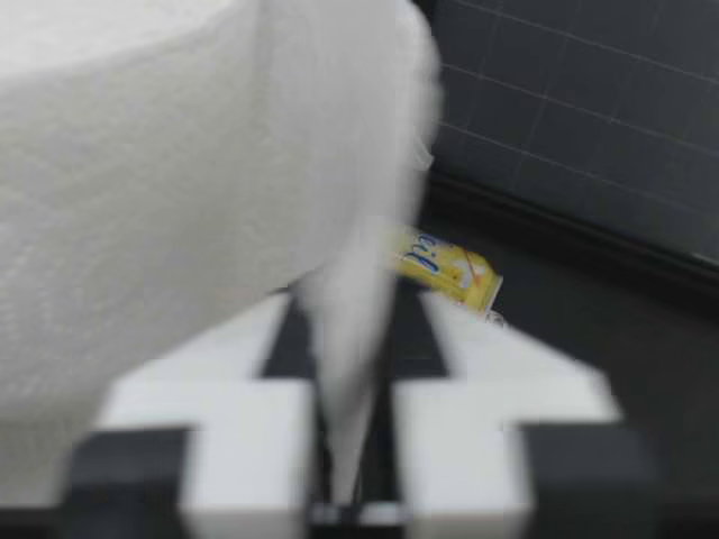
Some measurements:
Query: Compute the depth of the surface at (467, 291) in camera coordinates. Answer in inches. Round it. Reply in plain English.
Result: That's 17in.
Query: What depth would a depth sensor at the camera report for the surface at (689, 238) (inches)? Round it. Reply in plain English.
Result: 23in from the camera.
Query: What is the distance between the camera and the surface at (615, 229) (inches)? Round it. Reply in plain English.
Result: The camera is 24in from the surface at (615, 229).
